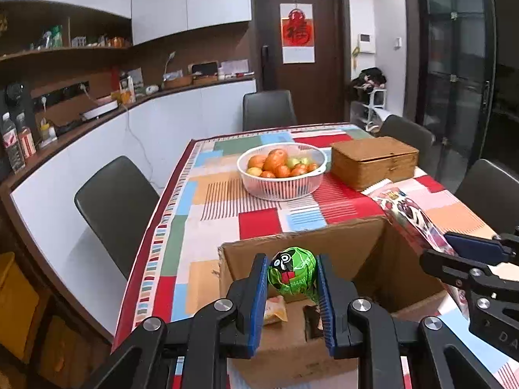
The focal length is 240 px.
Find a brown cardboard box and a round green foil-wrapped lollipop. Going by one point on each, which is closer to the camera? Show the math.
Brown cardboard box: pixel (368, 252), depth ≈ 34.1 cm
Round green foil-wrapped lollipop: pixel (293, 266), depth ≈ 10.9 cm
Depths: 10.9 < 34.1
Closer: round green foil-wrapped lollipop
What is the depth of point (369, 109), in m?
2.08
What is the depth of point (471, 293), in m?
0.10
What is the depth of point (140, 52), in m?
1.58
